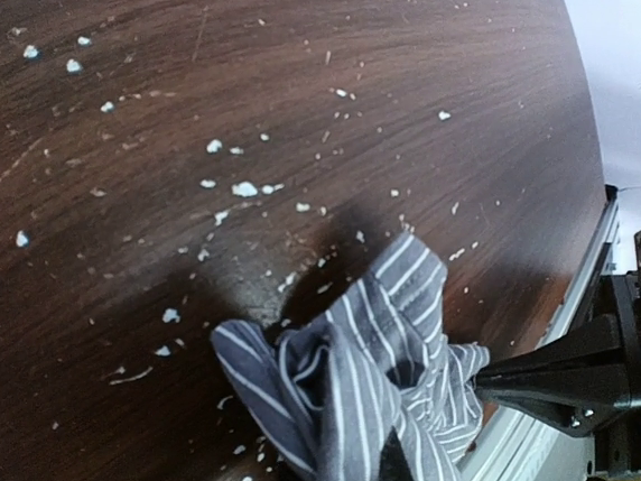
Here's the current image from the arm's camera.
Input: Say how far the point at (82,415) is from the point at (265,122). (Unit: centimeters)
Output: 9.5 centimeters.
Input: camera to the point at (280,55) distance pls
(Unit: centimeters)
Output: 10.9 centimeters.
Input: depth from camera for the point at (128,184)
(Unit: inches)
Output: 3.3 inches.
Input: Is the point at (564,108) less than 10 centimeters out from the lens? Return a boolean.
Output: False
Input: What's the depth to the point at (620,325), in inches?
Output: 5.3 inches.
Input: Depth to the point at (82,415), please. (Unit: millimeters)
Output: 75 millimeters.
